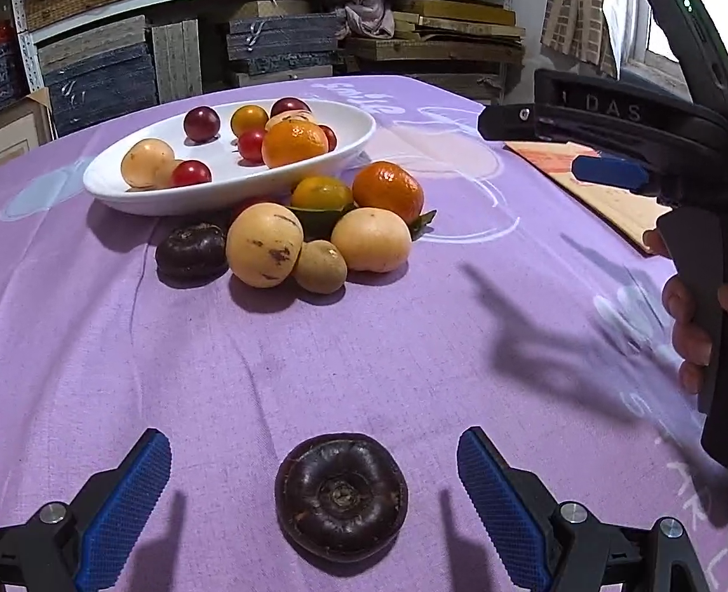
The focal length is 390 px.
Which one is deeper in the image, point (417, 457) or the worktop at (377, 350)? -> My answer is the worktop at (377, 350).
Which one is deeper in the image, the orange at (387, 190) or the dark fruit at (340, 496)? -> My answer is the orange.
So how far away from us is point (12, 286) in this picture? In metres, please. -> Estimated at 0.204 m.
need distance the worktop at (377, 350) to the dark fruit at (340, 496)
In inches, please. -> Approximately 3.2 in.
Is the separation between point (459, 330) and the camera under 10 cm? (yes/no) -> no
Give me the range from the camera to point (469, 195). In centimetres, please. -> Close to 30.8 cm.
